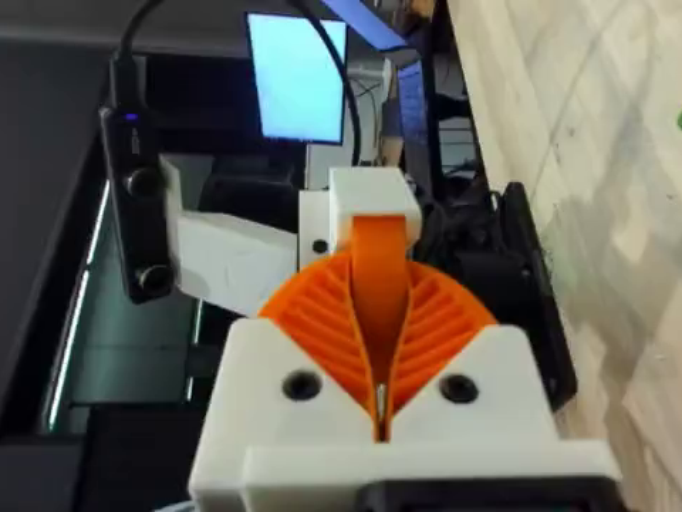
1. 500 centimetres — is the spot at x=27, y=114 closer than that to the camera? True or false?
true
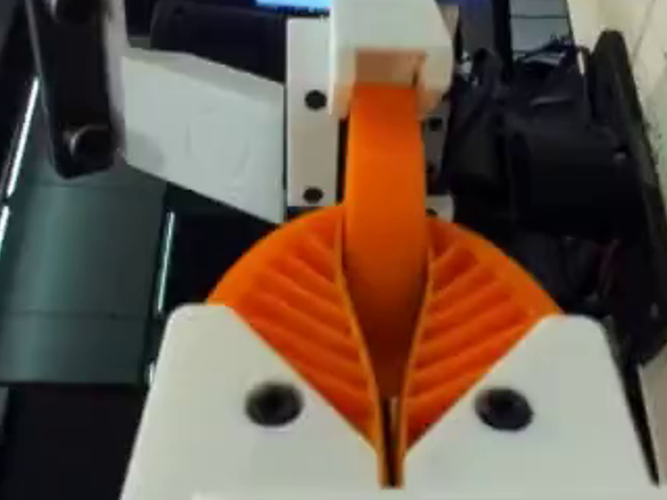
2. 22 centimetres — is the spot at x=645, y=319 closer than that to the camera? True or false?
false
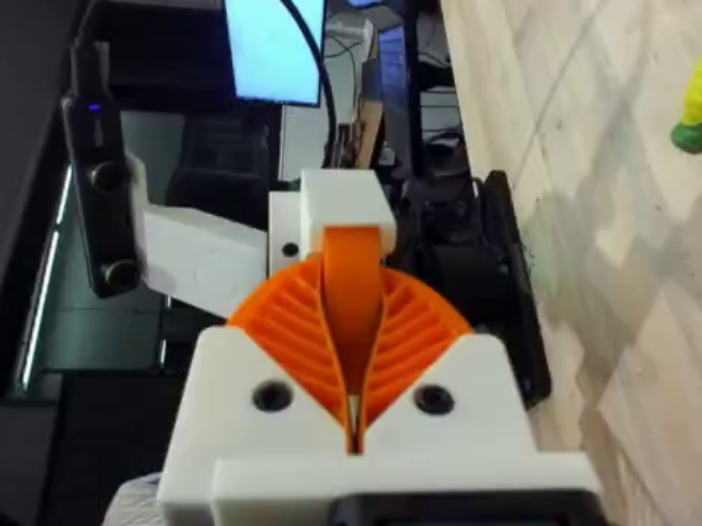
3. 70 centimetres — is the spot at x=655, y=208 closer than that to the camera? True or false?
true
